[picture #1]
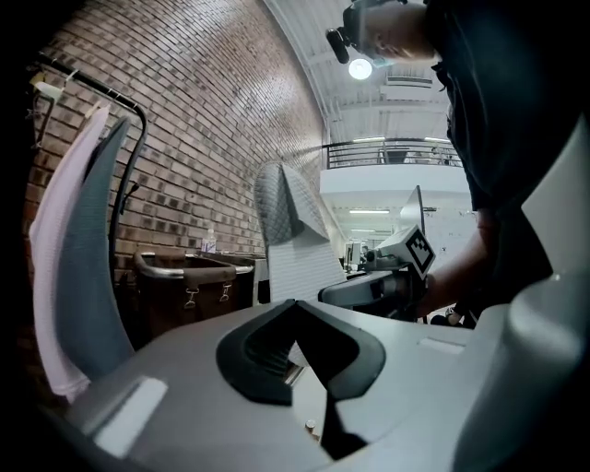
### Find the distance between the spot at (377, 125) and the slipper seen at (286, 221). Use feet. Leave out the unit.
18.1

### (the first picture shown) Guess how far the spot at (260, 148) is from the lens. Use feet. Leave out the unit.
3.8

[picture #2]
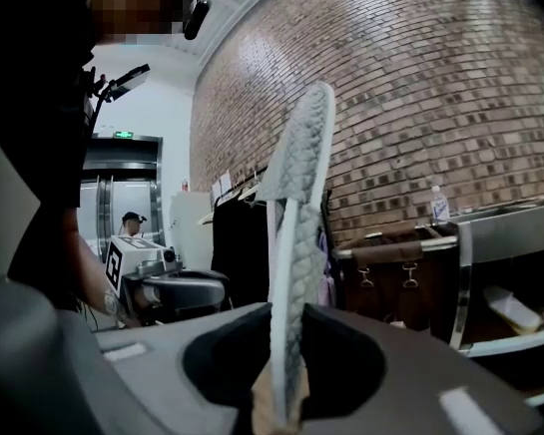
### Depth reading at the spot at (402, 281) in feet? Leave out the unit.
0.8

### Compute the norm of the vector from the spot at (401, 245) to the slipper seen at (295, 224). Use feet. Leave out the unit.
1.0

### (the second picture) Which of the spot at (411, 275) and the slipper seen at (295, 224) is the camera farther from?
spot at (411, 275)

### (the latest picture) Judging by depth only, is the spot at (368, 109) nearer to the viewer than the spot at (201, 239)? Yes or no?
Yes.

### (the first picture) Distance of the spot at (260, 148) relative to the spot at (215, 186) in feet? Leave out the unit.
2.1

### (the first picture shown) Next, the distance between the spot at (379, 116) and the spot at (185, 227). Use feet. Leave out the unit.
18.1

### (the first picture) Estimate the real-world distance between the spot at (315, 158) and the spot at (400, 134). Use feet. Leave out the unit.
11.4

